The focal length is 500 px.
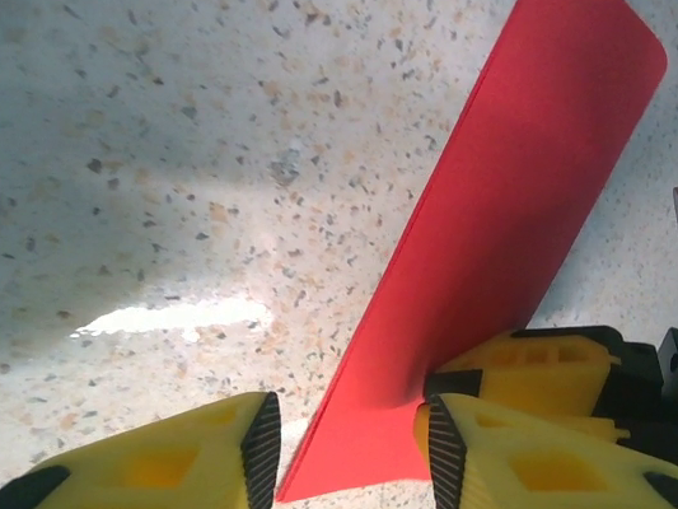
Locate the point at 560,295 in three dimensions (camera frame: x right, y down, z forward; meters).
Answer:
(0.104, 0.019, 0.231)

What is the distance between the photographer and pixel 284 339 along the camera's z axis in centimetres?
13.5

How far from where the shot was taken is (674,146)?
9.62 inches

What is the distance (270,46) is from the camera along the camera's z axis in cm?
9.9

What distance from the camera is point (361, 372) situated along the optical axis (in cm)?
16.1

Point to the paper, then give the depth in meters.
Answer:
(513, 185), 0.171 meters

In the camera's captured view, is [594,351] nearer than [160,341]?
No

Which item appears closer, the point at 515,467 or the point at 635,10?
the point at 515,467

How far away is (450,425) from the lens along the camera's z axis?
7.7cm

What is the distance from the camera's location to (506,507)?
0.06 meters

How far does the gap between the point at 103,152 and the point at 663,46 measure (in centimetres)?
21.7

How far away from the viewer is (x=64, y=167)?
8.6cm

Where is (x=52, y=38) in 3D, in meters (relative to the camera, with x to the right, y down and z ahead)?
(-0.046, -0.034, 0.078)

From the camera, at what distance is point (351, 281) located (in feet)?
0.47

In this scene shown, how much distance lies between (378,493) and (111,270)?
0.495 ft

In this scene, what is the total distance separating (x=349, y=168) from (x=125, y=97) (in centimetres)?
5.5

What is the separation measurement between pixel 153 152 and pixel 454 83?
8.3 centimetres

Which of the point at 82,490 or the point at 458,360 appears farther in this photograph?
the point at 458,360
